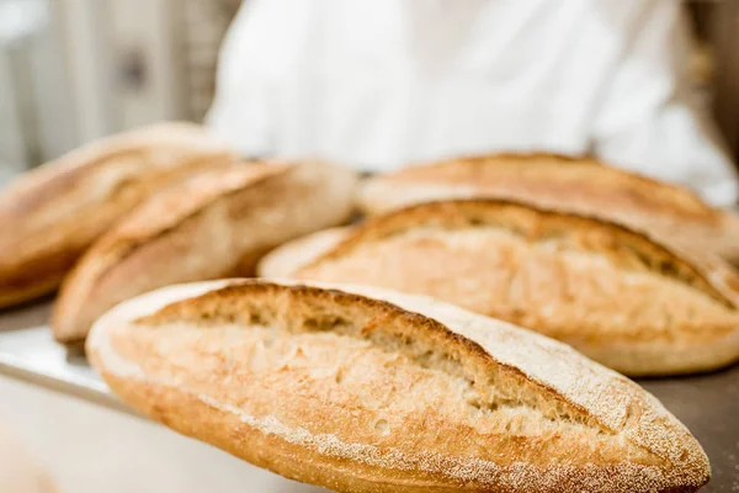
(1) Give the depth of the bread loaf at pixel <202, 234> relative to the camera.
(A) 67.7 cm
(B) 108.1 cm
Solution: A
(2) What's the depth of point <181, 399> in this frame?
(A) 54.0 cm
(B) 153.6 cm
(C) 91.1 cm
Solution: A
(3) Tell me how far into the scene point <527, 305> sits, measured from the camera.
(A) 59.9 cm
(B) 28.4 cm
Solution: A
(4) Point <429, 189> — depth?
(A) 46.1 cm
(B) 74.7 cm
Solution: B
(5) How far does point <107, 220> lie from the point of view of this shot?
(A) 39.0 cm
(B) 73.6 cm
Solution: B
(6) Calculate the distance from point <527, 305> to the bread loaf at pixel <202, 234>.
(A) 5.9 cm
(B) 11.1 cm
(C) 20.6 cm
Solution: C
